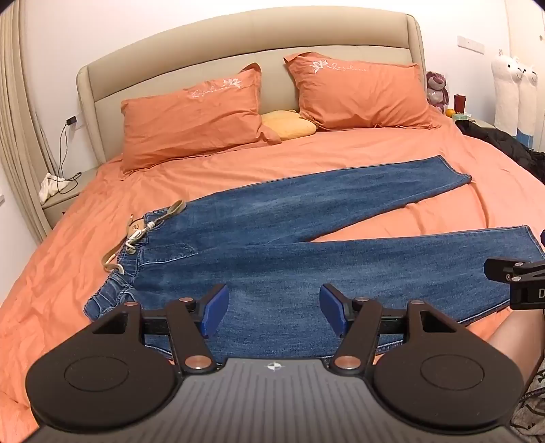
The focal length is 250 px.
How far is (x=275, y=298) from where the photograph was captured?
366 mm

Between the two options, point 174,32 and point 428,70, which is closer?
point 174,32

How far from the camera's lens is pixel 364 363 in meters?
0.063

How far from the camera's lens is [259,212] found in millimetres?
518

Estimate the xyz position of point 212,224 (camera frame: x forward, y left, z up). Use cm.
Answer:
(50.4, 12.2, 2.5)

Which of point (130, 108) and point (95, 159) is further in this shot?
point (95, 159)

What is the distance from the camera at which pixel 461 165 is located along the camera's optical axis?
0.611m

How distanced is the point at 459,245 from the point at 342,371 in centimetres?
45.2

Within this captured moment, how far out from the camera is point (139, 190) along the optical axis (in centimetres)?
75.6

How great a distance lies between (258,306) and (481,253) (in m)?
0.419

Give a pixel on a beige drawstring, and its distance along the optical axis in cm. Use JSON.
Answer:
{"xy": [136, 235], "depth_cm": 50.1}

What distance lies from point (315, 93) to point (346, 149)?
10.67 inches

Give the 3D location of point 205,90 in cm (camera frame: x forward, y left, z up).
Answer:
(81.8, 24.8, 53.6)

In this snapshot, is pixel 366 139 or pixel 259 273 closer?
pixel 259 273

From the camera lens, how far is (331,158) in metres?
0.718

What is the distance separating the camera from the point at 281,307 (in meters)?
0.354

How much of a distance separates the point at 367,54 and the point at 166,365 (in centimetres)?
131.4

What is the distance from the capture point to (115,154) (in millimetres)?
1122
